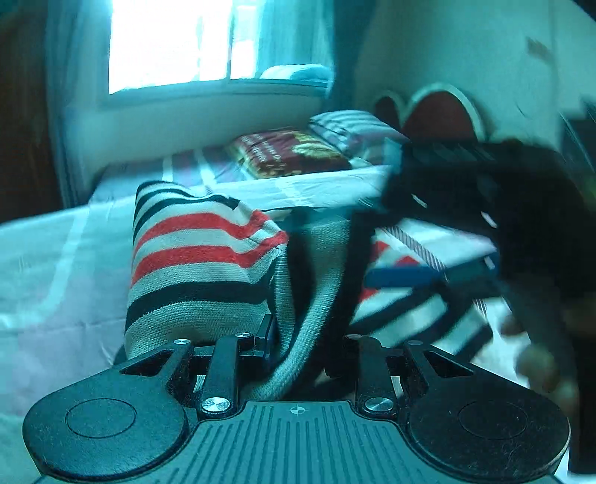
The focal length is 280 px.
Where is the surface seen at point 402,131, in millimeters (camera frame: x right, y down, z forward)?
(724, -902, 1735)

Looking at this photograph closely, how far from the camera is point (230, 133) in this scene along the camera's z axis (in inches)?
66.54

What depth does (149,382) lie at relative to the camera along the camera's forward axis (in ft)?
0.210

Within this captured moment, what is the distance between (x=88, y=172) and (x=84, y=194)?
0.150 metres

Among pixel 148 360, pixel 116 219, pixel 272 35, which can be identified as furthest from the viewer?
pixel 272 35

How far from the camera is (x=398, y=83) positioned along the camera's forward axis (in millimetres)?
1715

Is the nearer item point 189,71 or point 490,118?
point 490,118

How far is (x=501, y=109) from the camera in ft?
3.538

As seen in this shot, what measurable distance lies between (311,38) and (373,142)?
237.6cm

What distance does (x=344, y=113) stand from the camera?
5.369 feet

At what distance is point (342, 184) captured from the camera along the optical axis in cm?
49.0

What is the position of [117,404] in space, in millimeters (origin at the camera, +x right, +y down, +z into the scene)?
(-46, 37, 52)

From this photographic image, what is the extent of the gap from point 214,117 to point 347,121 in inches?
33.41

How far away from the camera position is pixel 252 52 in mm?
2432

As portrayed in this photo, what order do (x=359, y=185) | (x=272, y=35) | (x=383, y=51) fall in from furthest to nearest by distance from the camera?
(x=272, y=35) > (x=383, y=51) > (x=359, y=185)

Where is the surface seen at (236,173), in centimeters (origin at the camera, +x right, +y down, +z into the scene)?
(-31.5, -42.2, 131.9)

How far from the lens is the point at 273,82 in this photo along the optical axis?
166.7 cm

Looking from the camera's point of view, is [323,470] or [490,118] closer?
[323,470]

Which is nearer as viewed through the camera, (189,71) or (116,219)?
(116,219)

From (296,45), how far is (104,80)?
7.680ft

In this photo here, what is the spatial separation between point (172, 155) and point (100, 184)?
21.61 inches

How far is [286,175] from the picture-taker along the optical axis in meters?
1.260

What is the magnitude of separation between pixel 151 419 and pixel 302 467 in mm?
36
